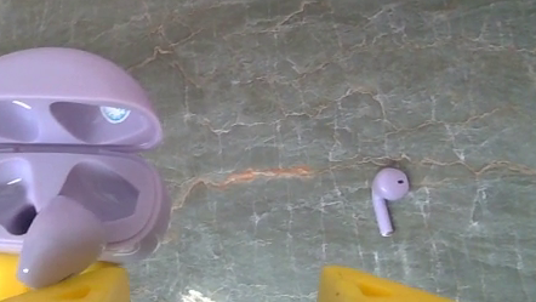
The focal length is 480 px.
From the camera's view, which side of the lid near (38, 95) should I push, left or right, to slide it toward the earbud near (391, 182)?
left

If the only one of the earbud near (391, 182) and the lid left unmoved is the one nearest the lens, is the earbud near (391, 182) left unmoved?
no

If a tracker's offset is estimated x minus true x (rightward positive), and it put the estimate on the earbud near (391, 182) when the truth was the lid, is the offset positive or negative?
positive

